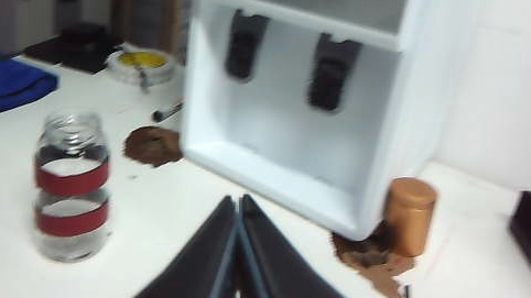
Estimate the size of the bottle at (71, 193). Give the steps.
Physical size ≈ 13.3 cm
Edge pixels: (71, 111), (71, 261)
Apparent size = 261 - 111 = 150 px
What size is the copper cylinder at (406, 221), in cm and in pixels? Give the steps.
Physical size ≈ 7.7 cm
Edge pixels: (399, 253), (416, 179)
Apparent size = sqrt((416 - 399)^2 + (253 - 179)^2) = 76 px
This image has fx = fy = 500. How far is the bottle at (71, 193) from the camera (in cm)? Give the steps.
Distance from the camera = focal length * physical size / apparent size = 500 * 13.3 / 150 = 44.3 cm
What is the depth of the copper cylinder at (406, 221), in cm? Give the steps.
Distance from the camera = focal length * physical size / apparent size = 500 * 7.7 / 76 = 50.7 cm
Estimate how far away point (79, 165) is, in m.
0.414
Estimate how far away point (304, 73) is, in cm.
53.5
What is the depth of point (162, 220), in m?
0.514
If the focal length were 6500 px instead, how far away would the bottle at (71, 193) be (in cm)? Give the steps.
Distance from the camera = focal length * physical size / apparent size = 6500 * 13.3 / 150 = 576.3 cm
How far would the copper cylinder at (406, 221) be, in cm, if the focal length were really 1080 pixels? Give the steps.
Distance from the camera = focal length * physical size / apparent size = 1080 * 7.7 / 76 = 109.4 cm
